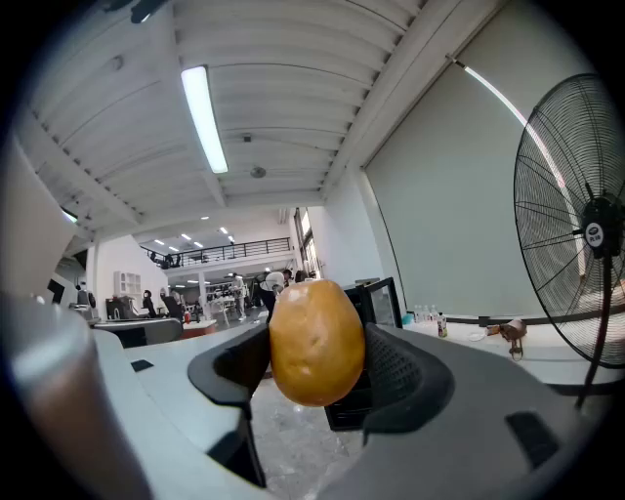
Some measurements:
3D dist the surface at x=328, y=323 to the surface at x=372, y=208 (metres) ... 2.18
the surface at x=324, y=166 distance from viewpoint (metres) ... 2.51
the surface at x=452, y=261 camera range (metres) ... 1.13
camera depth of the surface at x=372, y=208 (metres) ... 1.99
